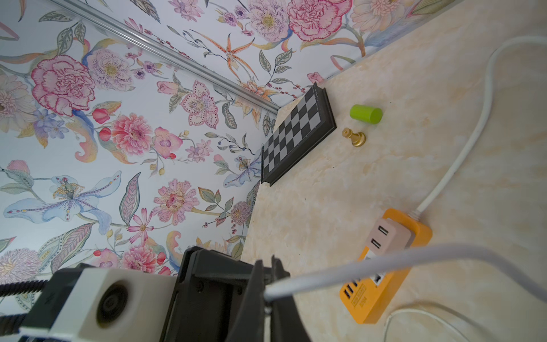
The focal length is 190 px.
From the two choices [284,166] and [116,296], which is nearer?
[116,296]

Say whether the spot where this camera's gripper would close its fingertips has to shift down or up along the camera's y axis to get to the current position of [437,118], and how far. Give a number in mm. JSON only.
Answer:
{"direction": "up", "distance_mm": 114}

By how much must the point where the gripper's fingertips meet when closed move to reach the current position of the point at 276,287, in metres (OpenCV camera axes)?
(0.003, -0.007, -0.023)

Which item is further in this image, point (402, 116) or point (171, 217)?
point (171, 217)

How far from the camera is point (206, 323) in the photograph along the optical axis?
0.482 ft

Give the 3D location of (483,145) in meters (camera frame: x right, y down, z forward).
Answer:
(0.265, -0.021, 0.234)

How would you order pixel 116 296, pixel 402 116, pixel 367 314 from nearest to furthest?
1. pixel 116 296
2. pixel 367 314
3. pixel 402 116

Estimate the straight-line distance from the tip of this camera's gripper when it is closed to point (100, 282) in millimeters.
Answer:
91

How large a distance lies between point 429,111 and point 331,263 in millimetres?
298

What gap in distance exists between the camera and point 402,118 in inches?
13.09

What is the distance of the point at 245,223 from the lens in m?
0.81

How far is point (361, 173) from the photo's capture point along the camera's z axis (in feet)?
1.22

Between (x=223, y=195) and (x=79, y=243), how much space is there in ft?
1.47

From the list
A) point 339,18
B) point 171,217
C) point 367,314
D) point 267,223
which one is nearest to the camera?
point 367,314

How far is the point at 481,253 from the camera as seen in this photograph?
0.20 m

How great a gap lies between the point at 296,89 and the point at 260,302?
0.71 meters

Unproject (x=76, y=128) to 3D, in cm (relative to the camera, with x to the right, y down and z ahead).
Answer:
(-58.0, -10.1, 58.1)

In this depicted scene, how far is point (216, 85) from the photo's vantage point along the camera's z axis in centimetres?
78.1

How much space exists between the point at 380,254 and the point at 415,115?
22.3 cm

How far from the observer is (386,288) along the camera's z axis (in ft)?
0.84

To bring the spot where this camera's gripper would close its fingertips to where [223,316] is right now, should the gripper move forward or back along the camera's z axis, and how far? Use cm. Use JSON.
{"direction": "forward", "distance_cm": 6.3}

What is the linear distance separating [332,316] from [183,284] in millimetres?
305

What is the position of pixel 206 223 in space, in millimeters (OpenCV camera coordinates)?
(-235, 214, 742)

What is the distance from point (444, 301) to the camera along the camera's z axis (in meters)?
0.22

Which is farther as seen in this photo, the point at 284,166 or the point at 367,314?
the point at 284,166

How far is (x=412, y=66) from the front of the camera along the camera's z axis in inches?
13.54

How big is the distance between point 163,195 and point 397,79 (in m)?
0.74
